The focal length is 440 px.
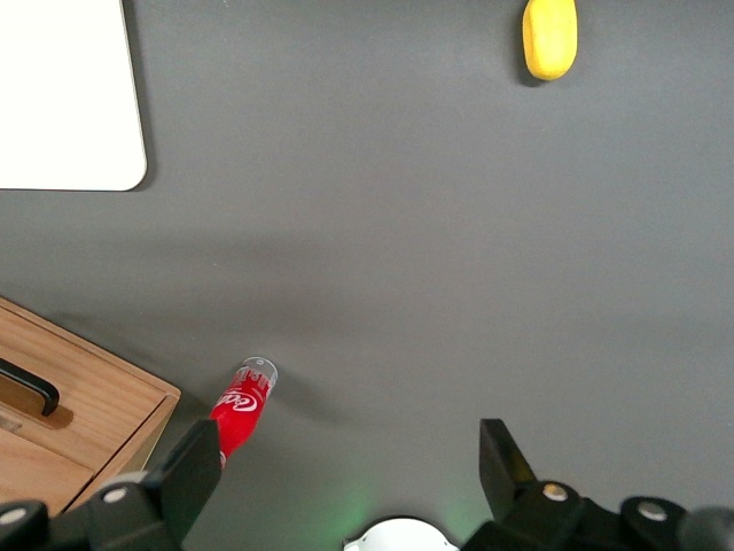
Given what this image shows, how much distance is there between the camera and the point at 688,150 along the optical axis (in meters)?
0.487

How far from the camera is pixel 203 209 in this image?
1.734ft

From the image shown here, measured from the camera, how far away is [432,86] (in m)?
0.474

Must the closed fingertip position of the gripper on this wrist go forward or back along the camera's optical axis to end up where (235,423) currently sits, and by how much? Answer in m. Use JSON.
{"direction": "forward", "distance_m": 0.325}

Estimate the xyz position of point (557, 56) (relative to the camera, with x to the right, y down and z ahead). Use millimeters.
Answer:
(178, -210, 420)

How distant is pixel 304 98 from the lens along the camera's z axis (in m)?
0.482

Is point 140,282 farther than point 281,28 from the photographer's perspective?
Yes

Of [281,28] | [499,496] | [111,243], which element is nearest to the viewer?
[499,496]

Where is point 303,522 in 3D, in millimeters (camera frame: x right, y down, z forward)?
(-109, 389, 691)

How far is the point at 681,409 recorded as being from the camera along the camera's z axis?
59.9cm

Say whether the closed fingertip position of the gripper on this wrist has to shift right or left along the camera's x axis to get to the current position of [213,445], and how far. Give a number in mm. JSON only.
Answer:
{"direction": "left", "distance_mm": 40}

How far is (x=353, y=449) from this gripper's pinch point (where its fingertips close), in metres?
0.524

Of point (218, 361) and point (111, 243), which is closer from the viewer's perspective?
point (111, 243)

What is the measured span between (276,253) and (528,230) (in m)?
0.303

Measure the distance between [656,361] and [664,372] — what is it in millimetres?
22

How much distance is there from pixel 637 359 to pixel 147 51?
696 mm

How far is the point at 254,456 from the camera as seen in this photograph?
0.651 m

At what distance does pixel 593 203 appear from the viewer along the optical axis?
51.0cm

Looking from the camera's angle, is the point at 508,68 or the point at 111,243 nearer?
the point at 508,68

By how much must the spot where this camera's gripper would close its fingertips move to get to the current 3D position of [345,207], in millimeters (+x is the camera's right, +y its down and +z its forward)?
(-22, -134, 366)

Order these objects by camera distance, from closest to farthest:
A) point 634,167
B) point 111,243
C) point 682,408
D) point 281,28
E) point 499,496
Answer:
point 499,496, point 281,28, point 634,167, point 111,243, point 682,408

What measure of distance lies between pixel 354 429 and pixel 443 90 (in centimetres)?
45.8

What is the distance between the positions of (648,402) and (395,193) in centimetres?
44.9

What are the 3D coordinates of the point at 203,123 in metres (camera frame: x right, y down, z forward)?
(-0.190, -0.172, 0.495)

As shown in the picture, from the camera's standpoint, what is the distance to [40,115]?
1.629 feet

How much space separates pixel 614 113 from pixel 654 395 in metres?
0.378

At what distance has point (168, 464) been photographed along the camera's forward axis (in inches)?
4.48
